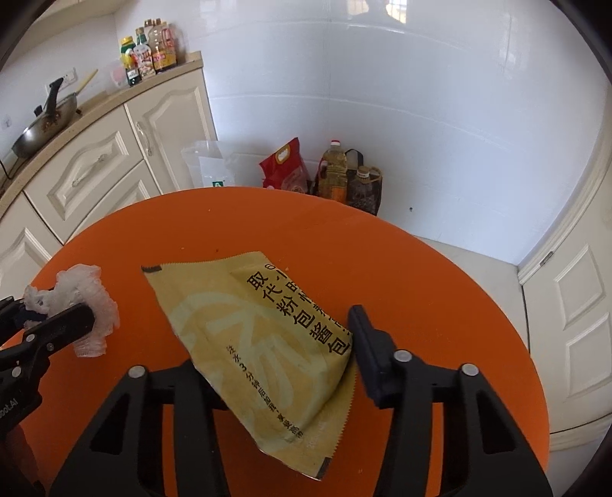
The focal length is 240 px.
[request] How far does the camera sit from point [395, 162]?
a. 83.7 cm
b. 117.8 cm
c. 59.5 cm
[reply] a. 83.7 cm
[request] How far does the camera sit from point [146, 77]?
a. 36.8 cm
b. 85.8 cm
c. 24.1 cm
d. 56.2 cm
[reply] d. 56.2 cm
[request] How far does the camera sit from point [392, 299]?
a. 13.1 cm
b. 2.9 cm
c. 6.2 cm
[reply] a. 13.1 cm
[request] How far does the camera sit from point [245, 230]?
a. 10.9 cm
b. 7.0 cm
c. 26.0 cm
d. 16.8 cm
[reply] d. 16.8 cm
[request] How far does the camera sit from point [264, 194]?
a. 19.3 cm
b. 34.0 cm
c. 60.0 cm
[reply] a. 19.3 cm
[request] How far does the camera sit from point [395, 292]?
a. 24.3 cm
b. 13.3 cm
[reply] b. 13.3 cm
